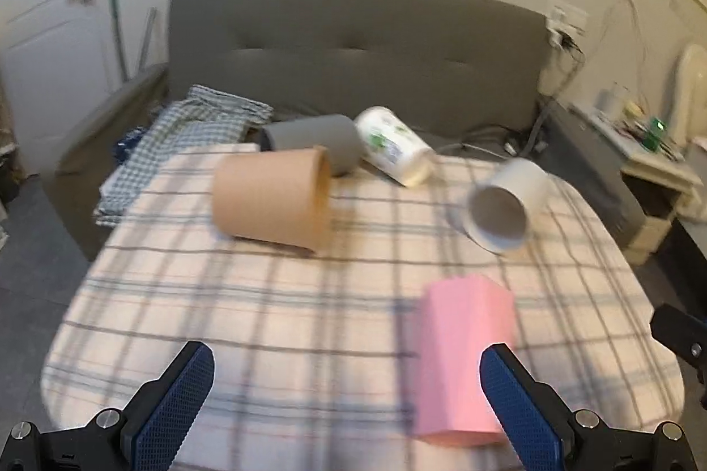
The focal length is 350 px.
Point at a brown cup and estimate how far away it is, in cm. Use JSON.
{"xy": [272, 197], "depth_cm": 25.8}
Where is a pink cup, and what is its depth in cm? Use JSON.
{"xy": [464, 315], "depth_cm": 19.5}
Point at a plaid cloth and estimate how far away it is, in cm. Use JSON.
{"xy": [306, 415], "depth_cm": 20.0}
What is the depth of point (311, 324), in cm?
25.2
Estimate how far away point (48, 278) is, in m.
0.852
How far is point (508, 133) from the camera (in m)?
0.957
